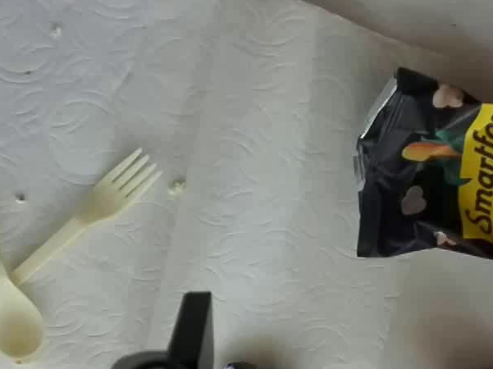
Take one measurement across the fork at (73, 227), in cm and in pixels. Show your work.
True size ~ 11.4 cm
Edge pixels: (12, 280), (143, 168)
Size in pixels = sqrt((143 - 12)**2 + (280 - 168)**2) = 172 px
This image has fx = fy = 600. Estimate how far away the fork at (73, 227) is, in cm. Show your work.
Distance from the camera = focal length * true size / size in pixels = 600 * 11.4 / 172 = 39.8 cm
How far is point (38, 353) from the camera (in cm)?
41.1
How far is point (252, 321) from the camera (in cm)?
41.1
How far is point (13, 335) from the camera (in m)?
0.402
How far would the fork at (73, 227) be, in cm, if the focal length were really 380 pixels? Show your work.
Distance from the camera = focal length * true size / size in pixels = 380 * 11.4 / 172 = 25.2 cm
